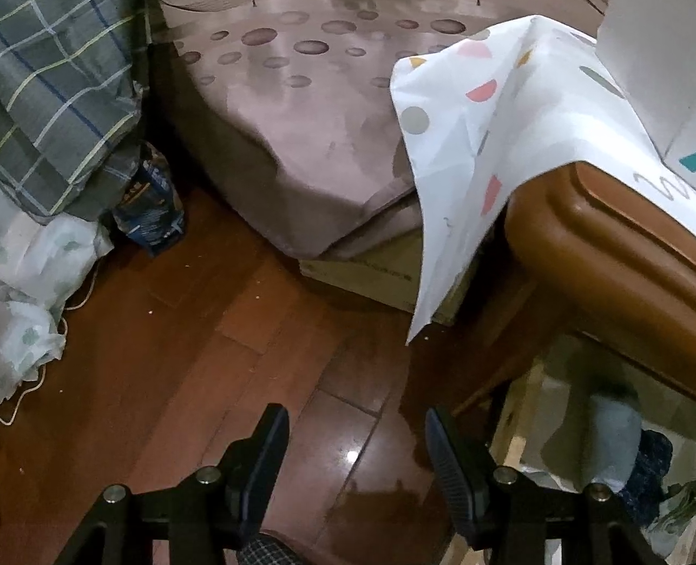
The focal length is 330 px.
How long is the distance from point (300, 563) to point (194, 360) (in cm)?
39.2

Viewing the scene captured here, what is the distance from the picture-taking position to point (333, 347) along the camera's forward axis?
1.819 feet

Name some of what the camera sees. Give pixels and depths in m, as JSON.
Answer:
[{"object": "light blue roll", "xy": [611, 446], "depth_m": 0.174}, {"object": "spotted white cloth", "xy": [470, 138], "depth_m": 0.300}, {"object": "wooden floor", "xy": [199, 354], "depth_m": 0.560}, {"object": "drawer", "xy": [524, 435], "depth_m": 0.169}, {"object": "mauve cover", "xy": [319, 111], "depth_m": 0.408}]

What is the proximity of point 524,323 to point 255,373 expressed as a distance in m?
0.479

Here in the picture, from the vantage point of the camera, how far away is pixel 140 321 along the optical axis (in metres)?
0.606

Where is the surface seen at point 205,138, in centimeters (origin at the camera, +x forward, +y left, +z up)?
(55.9, 27.1, 28.3)

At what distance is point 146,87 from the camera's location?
59.3cm

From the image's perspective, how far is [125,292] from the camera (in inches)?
25.63

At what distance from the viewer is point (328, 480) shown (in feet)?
1.438

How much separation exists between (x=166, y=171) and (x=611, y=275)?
2.586 ft

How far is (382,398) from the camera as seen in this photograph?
50.4 cm

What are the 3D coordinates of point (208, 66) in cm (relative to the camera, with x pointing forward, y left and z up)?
(38.8, 20.7, 32.9)

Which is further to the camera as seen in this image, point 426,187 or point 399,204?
point 399,204

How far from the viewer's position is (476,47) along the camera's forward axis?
27.4 cm

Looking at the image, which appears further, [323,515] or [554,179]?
[323,515]

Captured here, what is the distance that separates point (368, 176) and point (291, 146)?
0.114 meters

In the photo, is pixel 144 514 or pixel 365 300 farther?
pixel 365 300

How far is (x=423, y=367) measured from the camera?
1.736ft
